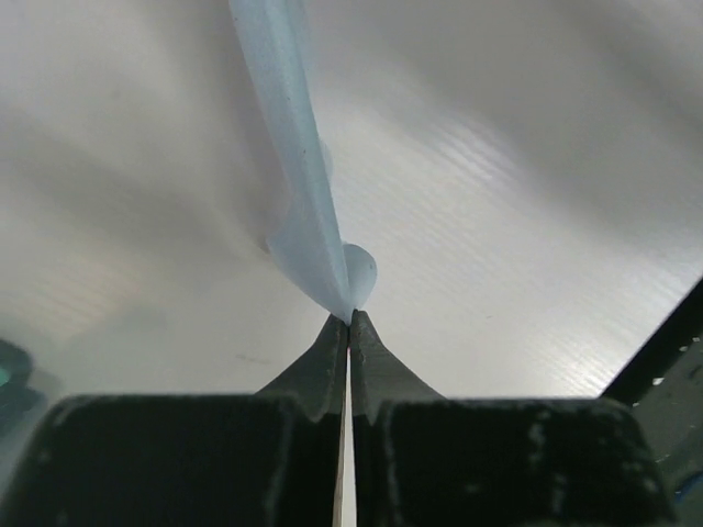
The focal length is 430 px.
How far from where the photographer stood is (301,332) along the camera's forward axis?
0.661 feet

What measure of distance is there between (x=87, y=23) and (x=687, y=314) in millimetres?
298

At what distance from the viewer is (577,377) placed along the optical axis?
0.712 feet

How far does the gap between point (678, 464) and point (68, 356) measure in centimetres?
31.7

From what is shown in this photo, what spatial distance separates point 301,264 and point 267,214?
1.07 inches

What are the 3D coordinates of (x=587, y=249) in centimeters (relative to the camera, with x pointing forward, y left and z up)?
(20.0, -10.9, 0.8)

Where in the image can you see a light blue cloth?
[302,165]

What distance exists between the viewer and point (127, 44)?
16.7 cm

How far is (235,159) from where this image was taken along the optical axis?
18.0cm

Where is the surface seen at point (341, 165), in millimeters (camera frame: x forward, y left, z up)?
(183, 6, 43)

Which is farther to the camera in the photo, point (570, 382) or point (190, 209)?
point (570, 382)

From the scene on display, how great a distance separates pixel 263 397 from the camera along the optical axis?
0.113 ft

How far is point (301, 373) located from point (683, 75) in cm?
20.7

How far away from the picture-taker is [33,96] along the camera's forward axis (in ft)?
0.557

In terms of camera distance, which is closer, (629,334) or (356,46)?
(356,46)

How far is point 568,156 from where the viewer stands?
0.188 meters

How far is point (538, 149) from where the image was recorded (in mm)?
187
